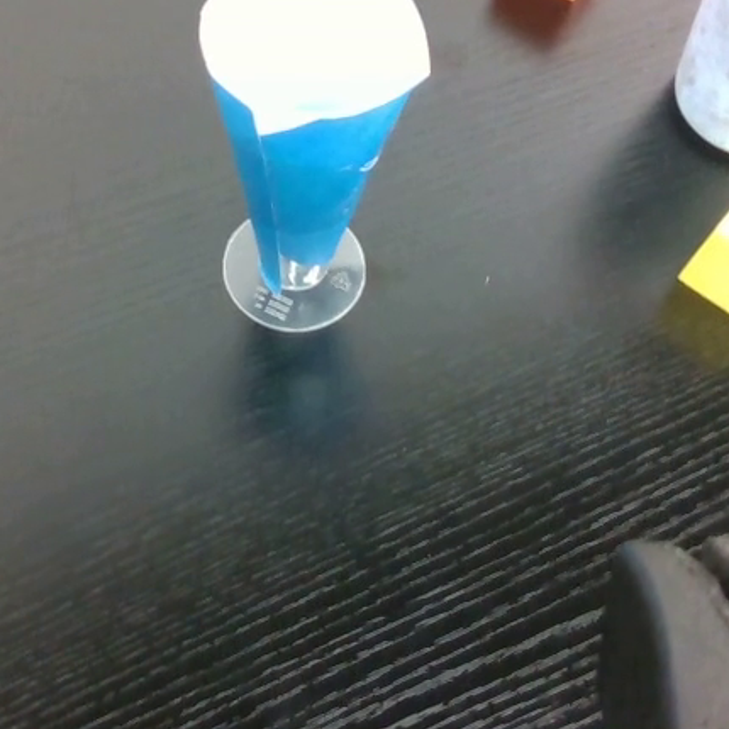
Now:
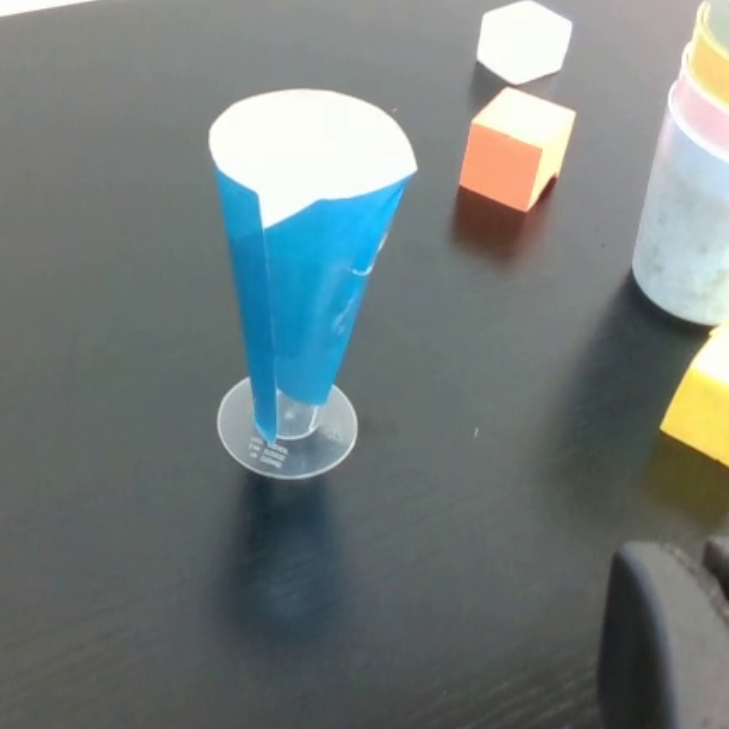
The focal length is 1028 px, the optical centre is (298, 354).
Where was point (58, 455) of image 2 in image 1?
[65, 300]
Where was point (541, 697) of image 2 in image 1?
[521, 562]
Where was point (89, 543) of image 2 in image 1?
[97, 397]
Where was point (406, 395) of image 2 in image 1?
[419, 236]
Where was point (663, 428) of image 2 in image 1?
[682, 278]
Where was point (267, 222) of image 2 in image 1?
[262, 132]
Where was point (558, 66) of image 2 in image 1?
out of view
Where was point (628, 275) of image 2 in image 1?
[669, 88]
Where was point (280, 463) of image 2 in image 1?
[285, 315]
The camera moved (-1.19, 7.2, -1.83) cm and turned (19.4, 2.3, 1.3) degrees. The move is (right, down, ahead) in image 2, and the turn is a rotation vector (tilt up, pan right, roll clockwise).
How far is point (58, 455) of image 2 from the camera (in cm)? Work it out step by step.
In image 1: (65, 300)
Lens distortion: small
Without the rotation = (65, 300) rotated by (-19.4, -2.3, -1.3) degrees = (13, 664)
Parallax in y = 664 - 455 = 209 px
Pixels from centre = 664 - 354 = 310 px
Depth = (focal length * move down - pixels from centre * move ahead) / parallax = (1028 * 7.2 - 310 * (-1.83)) / 209 = (7401.6 - (-567.3)) / 209 = 7968.9 / 209 = 38.1 cm
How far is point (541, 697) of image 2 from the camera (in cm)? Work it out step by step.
In image 1: (521, 562)
Lens distortion: small
Without the rotation = (521, 562) rotated by (-19.4, -2.3, -1.3) degrees = (515, 958)
Parallax in y = 958 - 697 = 261 px
Pixels from centre = 958 - 354 = 604 px
Depth = (focal length * move down - pixels from centre * move ahead) / parallax = (1028 * 7.2 - 604 * (-1.83)) / 261 = (7401.6 - (-1105.32)) / 261 = 8506.92 / 261 = 32.6 cm
